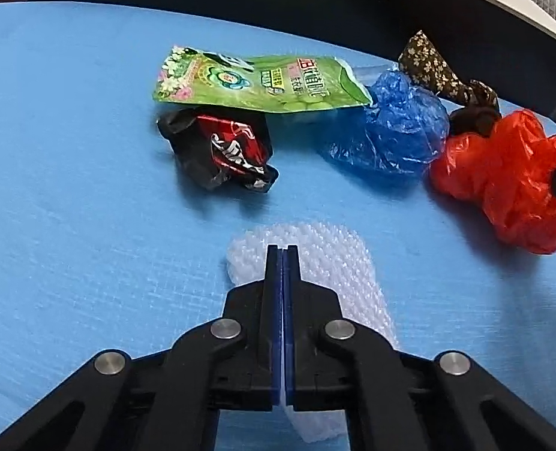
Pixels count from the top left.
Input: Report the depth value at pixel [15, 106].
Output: 18.4 cm.
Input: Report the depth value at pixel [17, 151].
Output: 16.8 cm.
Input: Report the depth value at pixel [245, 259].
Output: 15.8 cm.
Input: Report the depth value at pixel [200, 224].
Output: 17.1 cm.
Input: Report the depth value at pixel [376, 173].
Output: 20.0 cm.
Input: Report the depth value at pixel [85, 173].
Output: 17.1 cm.
